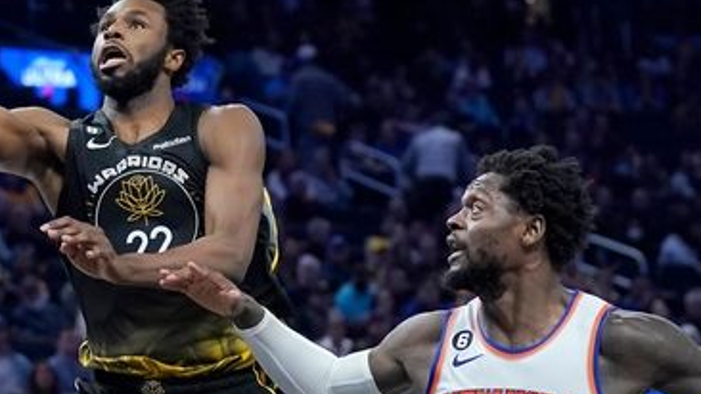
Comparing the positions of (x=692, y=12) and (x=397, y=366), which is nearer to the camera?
(x=397, y=366)

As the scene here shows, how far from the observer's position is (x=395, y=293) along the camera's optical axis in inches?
757

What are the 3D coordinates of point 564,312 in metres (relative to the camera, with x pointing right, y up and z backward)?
(0.61, -0.33, -6.89)

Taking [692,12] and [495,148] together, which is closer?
[495,148]

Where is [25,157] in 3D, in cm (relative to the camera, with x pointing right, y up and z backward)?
(-101, 12, -760)

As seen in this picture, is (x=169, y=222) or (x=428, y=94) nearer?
(x=169, y=222)

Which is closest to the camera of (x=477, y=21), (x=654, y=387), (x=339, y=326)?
(x=654, y=387)

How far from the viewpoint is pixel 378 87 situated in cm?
2505

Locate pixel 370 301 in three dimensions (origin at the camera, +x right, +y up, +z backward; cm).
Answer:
(16, -82, -1897)

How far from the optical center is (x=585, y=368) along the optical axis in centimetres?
673

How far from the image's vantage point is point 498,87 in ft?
87.9

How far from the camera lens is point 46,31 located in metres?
25.3

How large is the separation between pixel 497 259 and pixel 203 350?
42.6 inches

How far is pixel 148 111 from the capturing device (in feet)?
24.9

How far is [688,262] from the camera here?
22608 mm

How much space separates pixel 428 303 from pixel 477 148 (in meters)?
6.31

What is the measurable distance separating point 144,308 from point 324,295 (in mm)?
11331

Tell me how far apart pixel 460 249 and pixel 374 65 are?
19486mm

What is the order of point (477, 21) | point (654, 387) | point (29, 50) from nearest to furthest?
point (654, 387) < point (29, 50) < point (477, 21)

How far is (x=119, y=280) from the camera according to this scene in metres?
6.75

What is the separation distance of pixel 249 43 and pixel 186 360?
59.2ft

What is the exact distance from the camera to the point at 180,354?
744cm

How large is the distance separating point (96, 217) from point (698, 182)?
59.4 feet
